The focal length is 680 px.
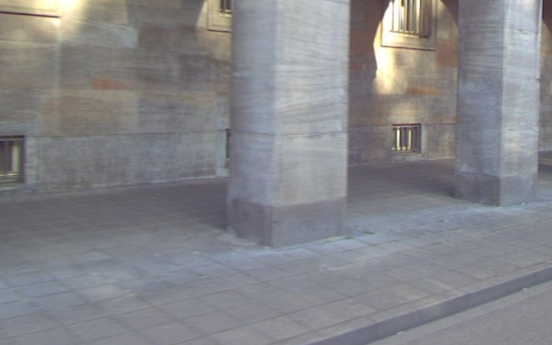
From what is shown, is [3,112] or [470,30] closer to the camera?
[3,112]

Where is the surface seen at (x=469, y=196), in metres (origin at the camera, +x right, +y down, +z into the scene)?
(2.50, 0.31, 8.66)

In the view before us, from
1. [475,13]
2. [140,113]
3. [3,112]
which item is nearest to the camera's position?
[3,112]

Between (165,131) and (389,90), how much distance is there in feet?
14.7

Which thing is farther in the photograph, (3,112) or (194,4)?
(194,4)

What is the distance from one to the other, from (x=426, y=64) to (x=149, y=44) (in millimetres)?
5745

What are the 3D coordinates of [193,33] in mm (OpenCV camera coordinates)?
(-1127, -1831, 9285)

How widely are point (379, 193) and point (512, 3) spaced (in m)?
2.87

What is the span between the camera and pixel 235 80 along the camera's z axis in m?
6.34

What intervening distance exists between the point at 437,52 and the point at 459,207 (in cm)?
544

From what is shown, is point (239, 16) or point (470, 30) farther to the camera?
point (470, 30)

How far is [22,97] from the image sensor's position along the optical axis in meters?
8.01

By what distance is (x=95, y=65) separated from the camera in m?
8.46

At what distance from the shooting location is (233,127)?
642cm

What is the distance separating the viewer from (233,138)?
647 cm

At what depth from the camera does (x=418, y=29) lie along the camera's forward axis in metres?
12.6

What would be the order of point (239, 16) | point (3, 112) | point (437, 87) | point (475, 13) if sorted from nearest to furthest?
point (239, 16), point (3, 112), point (475, 13), point (437, 87)

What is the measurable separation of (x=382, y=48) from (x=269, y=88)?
6.17 metres

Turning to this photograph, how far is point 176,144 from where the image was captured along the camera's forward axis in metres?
9.31

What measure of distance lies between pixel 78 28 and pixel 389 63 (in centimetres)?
565

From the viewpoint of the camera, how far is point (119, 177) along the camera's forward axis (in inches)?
348

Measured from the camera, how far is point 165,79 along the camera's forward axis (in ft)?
29.8

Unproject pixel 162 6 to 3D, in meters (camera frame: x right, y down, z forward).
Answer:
(-1.50, -2.12, 8.95)
